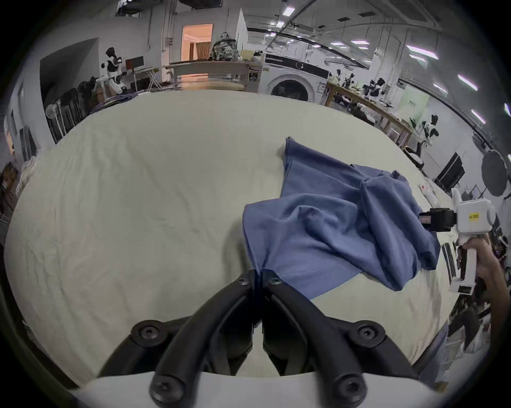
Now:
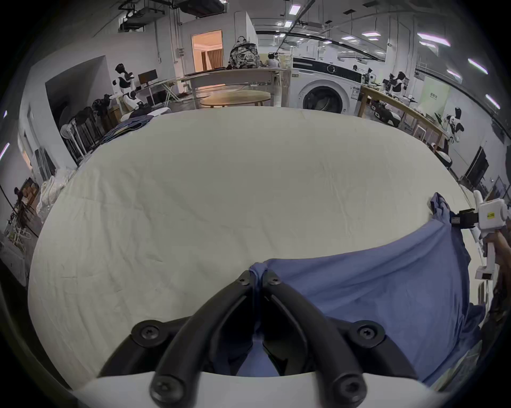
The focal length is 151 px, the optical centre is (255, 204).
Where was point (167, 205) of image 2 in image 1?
[142, 134]
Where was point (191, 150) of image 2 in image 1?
[164, 111]
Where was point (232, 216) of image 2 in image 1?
[181, 136]
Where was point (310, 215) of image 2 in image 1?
[233, 137]
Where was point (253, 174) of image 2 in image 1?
[202, 120]
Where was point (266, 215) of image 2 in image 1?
[202, 136]
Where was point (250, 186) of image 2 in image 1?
[198, 125]
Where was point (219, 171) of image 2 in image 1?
[180, 119]
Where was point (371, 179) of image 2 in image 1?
[297, 130]
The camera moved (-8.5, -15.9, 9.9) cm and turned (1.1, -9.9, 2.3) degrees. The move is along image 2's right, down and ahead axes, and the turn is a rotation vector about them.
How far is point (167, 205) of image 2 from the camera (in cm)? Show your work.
Match in image 1: (142, 134)
Lens distortion: too large to triangulate
Estimated depth ≈ 23.1 cm
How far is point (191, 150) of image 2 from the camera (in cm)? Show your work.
Match in image 1: (164, 111)
Lens distortion: too large to triangulate
Estimated depth ≈ 33.9 cm
